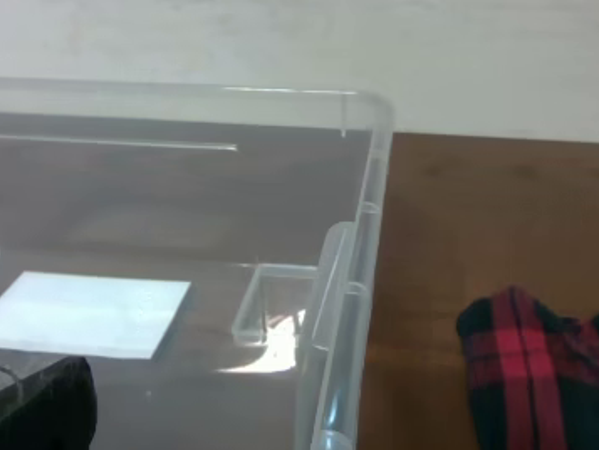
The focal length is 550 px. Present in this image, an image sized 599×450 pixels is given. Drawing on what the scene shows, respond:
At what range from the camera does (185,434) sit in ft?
0.95

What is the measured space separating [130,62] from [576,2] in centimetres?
47.8

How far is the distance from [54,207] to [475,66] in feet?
1.36

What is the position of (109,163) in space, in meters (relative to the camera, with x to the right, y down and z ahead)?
(-0.127, -0.042, 0.385)

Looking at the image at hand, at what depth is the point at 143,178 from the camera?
15.21 inches

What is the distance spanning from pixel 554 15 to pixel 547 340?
37.5cm

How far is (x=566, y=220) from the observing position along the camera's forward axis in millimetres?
439

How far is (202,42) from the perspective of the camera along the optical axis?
596 mm

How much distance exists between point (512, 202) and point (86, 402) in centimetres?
43.5

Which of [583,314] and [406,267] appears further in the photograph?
[406,267]

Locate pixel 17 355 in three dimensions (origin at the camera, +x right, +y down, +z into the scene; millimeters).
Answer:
(-163, 76, 340)

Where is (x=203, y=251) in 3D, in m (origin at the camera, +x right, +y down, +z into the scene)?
(-0.068, 0.019, 0.410)

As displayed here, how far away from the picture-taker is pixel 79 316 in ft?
1.20

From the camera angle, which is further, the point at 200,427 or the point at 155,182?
the point at 155,182

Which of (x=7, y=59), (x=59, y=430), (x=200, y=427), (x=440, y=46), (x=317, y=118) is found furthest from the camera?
(x=7, y=59)

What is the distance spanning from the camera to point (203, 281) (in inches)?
15.37

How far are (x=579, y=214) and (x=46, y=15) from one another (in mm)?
586

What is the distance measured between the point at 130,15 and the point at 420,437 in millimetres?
521

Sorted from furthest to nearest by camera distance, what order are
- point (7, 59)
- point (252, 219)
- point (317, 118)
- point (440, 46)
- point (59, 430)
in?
point (7, 59), point (440, 46), point (252, 219), point (317, 118), point (59, 430)

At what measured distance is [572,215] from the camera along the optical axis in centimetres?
44.3

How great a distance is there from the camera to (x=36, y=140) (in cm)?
38.6

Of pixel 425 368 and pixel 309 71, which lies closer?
pixel 425 368

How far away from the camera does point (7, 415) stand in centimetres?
8.0
